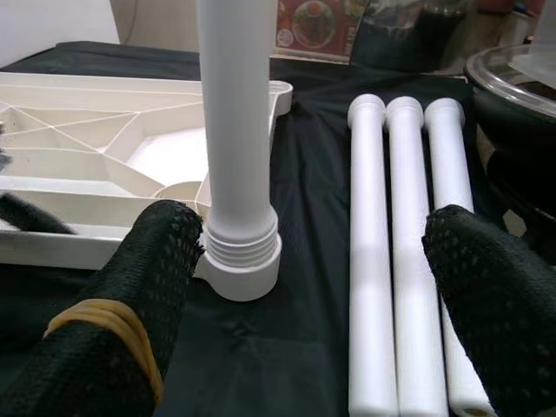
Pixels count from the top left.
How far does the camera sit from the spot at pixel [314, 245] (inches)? 11.8 inches
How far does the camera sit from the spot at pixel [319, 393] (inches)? 8.1 inches
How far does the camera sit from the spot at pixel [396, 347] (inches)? 8.2 inches
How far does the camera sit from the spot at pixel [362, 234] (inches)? 10.9 inches
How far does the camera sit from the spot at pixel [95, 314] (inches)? 2.2 inches
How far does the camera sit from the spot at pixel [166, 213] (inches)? 3.4 inches
